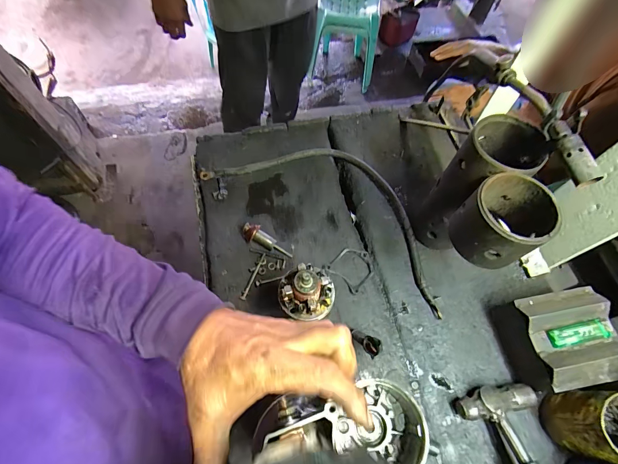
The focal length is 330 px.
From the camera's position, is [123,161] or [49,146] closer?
[49,146]

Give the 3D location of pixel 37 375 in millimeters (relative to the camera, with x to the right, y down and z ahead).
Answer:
(-167, 88, 202)

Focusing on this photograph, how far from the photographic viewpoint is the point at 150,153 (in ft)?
5.798

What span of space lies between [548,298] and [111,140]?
6.552ft

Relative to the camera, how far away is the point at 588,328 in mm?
436

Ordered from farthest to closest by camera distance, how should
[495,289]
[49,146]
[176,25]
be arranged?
[49,146] > [176,25] > [495,289]

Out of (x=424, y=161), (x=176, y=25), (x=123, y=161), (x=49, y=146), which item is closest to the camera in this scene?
(x=424, y=161)

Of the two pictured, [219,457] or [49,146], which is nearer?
[219,457]

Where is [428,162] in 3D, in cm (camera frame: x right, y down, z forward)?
(23.4, -13.5, 64.1)

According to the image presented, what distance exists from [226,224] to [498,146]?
1.491 ft

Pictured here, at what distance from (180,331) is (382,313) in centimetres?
34.8

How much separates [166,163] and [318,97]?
1145 mm

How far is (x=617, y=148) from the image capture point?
1.769ft

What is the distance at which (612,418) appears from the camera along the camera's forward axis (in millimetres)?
424

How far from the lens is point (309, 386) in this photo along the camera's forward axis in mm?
219

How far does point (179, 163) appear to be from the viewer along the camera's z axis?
5.506ft

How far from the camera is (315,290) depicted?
39.7cm

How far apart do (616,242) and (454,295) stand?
627 millimetres

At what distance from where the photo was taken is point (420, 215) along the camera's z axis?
22.18 inches

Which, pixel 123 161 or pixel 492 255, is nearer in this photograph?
pixel 492 255

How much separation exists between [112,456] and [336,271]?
15.09 inches

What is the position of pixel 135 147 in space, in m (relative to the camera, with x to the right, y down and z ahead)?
(-0.931, -0.452, 1.763)

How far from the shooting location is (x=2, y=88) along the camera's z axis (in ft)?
3.360
